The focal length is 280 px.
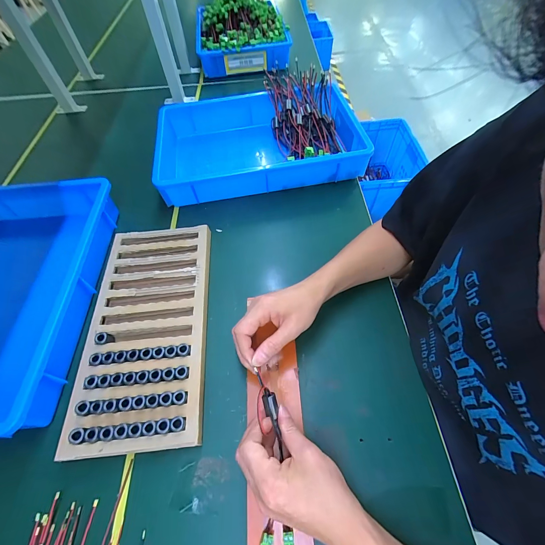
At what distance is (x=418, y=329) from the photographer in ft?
1.329

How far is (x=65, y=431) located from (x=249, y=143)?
26.26 inches

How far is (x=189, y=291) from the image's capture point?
1.520ft

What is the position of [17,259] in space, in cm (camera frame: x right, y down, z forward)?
(-49.7, -2.6, 55.0)

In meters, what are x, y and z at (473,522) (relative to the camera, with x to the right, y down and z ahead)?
(0.236, 0.293, 0.331)

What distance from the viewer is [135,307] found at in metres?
0.450

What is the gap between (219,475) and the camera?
1.132 ft

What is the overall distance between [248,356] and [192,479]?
0.537 ft

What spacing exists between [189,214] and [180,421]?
0.397 metres

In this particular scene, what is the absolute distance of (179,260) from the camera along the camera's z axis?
49.6 centimetres

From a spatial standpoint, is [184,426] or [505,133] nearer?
[505,133]

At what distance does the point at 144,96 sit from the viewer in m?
0.814

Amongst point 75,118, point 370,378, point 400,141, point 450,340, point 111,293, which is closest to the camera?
point 450,340

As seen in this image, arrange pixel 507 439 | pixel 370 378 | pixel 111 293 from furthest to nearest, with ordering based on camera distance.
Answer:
pixel 111 293
pixel 370 378
pixel 507 439

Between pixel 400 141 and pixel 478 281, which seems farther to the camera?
pixel 400 141

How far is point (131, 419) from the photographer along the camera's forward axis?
14.31 inches

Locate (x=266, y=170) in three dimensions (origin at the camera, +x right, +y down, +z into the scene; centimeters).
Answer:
(-1.2, -19.2, 53.1)

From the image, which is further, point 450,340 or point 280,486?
point 450,340

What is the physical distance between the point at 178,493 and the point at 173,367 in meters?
0.146

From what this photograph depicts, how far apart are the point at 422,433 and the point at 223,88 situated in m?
0.976

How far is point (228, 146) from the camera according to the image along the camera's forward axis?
0.690m

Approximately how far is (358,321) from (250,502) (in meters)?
0.269

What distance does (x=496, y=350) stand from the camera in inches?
9.91
